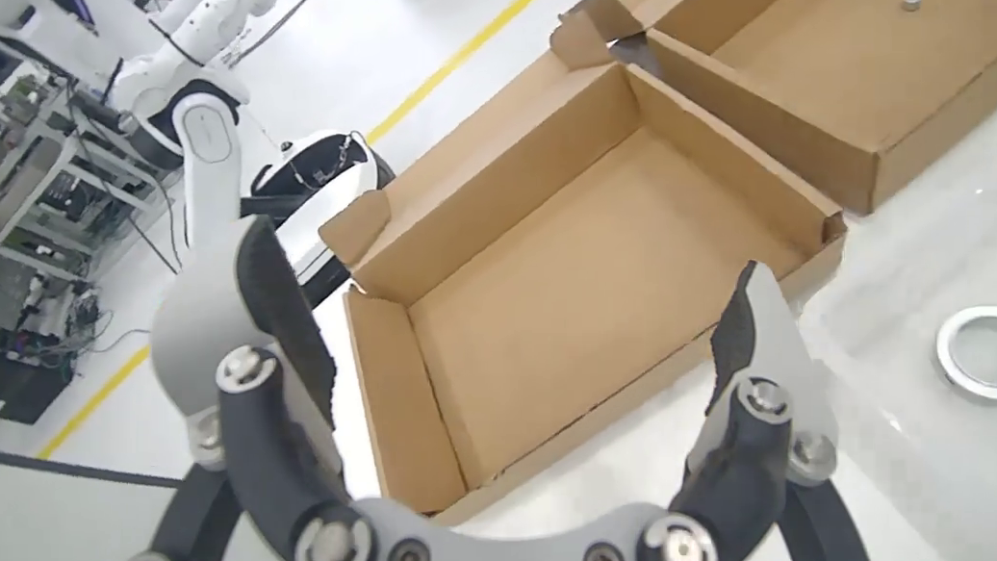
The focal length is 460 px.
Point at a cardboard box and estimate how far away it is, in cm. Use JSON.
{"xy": [561, 262], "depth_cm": 39.2}
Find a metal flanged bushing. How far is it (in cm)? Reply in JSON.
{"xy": [971, 382], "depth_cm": 21.7}
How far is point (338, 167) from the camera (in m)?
1.61
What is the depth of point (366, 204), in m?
0.59
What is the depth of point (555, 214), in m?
0.42
